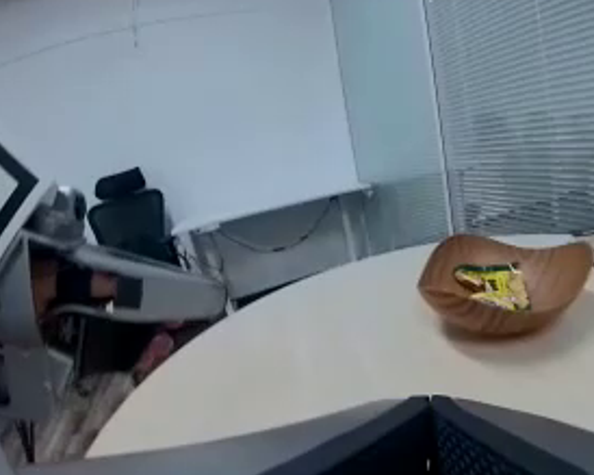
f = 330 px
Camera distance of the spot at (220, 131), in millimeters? ~2280 mm
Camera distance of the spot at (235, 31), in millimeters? ~2189 mm
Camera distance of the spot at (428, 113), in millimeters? ~1286 mm
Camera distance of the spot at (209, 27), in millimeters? ~2188 mm
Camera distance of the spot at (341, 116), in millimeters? ~2242 mm
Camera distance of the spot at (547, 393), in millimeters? ~232 mm
